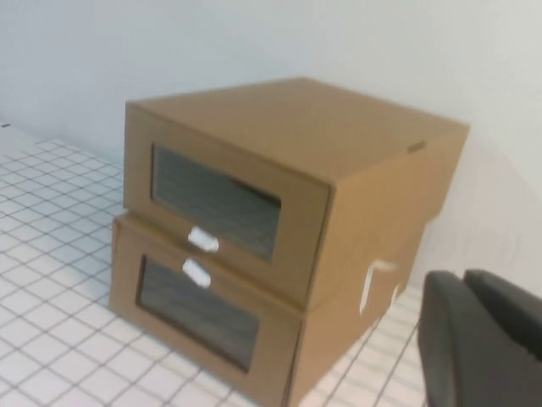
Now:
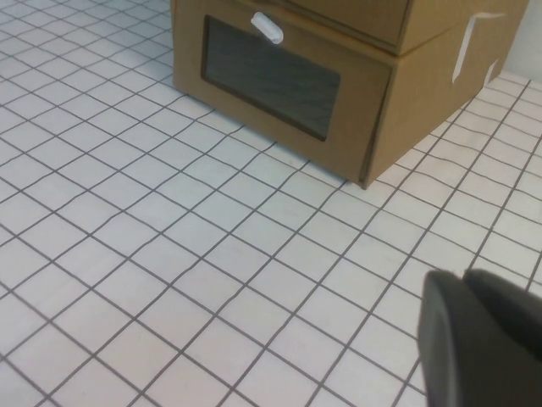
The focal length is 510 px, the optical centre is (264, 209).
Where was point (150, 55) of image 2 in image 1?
[89, 272]
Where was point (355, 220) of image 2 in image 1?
out of view
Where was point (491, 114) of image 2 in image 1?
[399, 333]
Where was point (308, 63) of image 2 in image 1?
[232, 305]
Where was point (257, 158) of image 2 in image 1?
[184, 389]
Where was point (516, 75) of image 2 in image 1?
[418, 291]
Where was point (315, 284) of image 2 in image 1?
out of view
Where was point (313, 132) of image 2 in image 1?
[237, 364]
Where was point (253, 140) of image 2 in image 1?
[181, 366]
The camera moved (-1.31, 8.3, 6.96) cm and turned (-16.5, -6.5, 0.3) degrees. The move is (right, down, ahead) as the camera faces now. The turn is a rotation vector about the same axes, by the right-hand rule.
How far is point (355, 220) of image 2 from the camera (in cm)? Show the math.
Same point in image 1: out of view, so can't triangulate
Depth by eye ≈ 49.2 cm
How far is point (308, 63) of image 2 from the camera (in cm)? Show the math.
Same point in image 1: (232, 305)
Lens distortion: small
With the camera's turn undone = (232, 305) rotated by (16.5, 6.5, -0.3) degrees = (290, 157)
Disparity in y = 157 - 63 = 94 px
Pixels from centre = 157 - 209 = -52 px
Depth = (focal length × move down - pixels from centre × move ahead) / disparity = (510 × 8.3 - (-52) × 6.96) / 94 = (4233 - (-361.92)) / 94 = 4594.92 / 94 = 48.9 cm
